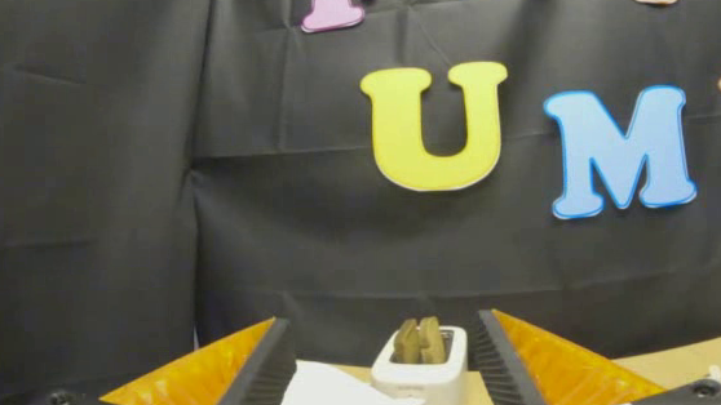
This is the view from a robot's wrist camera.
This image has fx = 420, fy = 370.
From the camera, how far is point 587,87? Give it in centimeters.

84.4 cm

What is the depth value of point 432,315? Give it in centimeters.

95.4 cm

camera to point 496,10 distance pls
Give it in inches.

36.0 in

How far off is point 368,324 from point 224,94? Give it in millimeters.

848 mm

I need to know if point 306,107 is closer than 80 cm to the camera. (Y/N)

N

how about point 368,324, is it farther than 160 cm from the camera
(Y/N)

N

